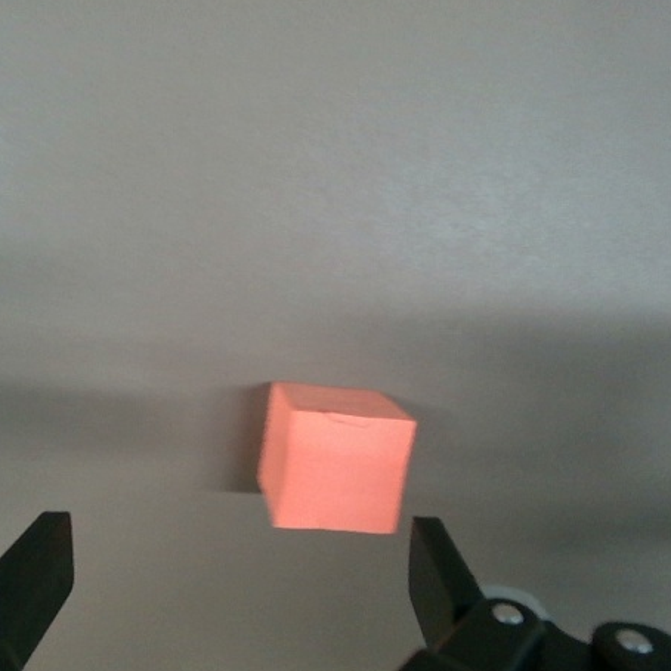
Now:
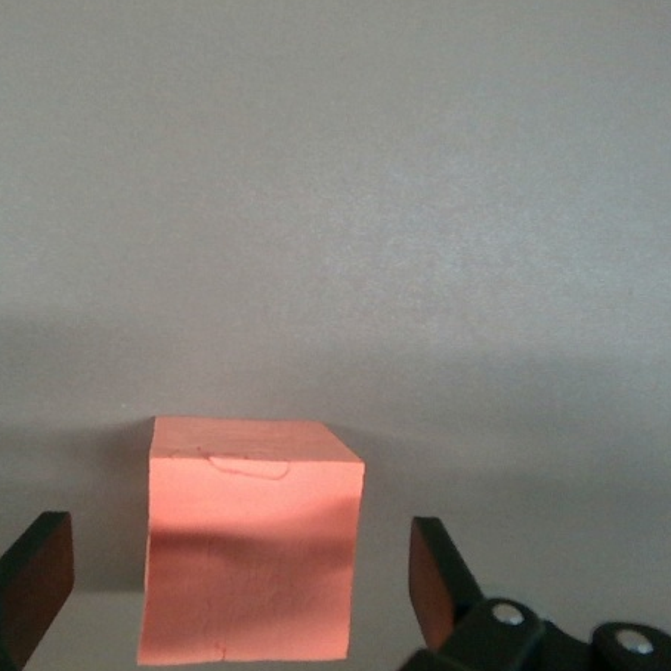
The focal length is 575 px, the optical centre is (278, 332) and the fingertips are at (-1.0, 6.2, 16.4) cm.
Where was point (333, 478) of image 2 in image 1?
[397, 430]
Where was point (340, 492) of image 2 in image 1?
[401, 440]
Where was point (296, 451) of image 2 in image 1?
[371, 411]
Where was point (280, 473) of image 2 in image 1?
[365, 424]
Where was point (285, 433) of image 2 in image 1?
[361, 399]
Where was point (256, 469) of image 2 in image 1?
[350, 420]
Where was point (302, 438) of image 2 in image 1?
[372, 402]
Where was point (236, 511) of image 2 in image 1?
[339, 445]
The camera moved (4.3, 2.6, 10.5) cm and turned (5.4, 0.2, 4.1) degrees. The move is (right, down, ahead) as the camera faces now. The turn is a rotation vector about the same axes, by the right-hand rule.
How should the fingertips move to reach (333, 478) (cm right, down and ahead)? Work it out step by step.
Match in image 1: (397, 430)
Lens distortion: small
Without the rotation = (397, 430) rotated by (-5.4, -0.2, -4.1) degrees = (406, 478)
Parallax in x = 406 - 333 = 73 px
Pixels from centre = 406 - 278 = 128 px
Depth = (focal length * move right - pixels from centre * move ahead) / parallax = (575 * 4.3 - 128 * 10.5) / 73 = (2472.5 - 1344) / 73 = 1128.5 / 73 = 15.5 cm
Right of the camera = (x - centre x) * depth / focal length = (333 - 278) * 15.5 / 575 = 1.5 cm
Down from the camera = (y - centre y) * depth / focal length = (478 - 332) * 15.5 / 575 = 3.9 cm
Offset = (right, down, depth) - fingertips = (1.5, 3.9, 15.5) - (-1.0, 6.2, 16.4) = (2.5, -2.3, -0.9) cm
Would closing now pinch that exact spot? no
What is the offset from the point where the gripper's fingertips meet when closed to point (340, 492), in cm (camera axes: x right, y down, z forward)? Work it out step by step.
Match in image 1: (401, 440)
Lens distortion: small
Without the rotation = (401, 440) rotated by (-5.4, -0.2, -4.1) degrees = (411, 488)
Parallax in x = 411 - 340 = 71 px
Pixels from centre = 411 - 278 = 133 px
Depth = (focal length * move right - pixels from centre * move ahead) / parallax = (575 * 4.3 - 133 * 10.5) / 71 = (2472.5 - 1396.5) / 71 = 1076 / 71 = 15.2 cm
Right of the camera = (x - centre x) * depth / focal length = (340 - 278) * 15.2 / 575 = 1.6 cm
Down from the camera = (y - centre y) * depth / focal length = (492 - 332) * 15.2 / 575 = 4.2 cm
Offset = (right, down, depth) - fingertips = (1.6, 4.2, 15.2) - (-1.0, 6.2, 16.4) = (2.6, -2.0, -1.2) cm
Would closing now pinch that exact spot? no
